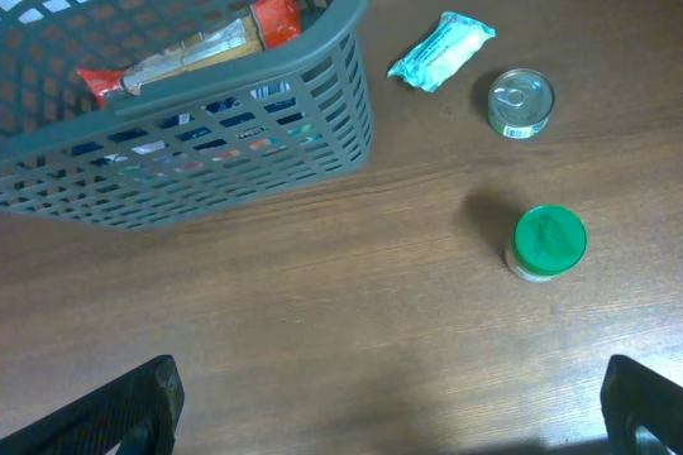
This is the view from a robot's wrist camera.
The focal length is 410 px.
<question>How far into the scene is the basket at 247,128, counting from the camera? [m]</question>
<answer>0.315 m.</answer>
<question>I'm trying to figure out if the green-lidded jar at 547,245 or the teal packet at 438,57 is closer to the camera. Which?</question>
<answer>The green-lidded jar.</answer>
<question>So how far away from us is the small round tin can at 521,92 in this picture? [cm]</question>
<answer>47.7 cm.</answer>
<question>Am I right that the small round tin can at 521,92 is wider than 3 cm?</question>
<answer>Yes.</answer>
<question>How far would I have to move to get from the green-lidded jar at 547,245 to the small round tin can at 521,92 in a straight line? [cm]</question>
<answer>19.8 cm.</answer>
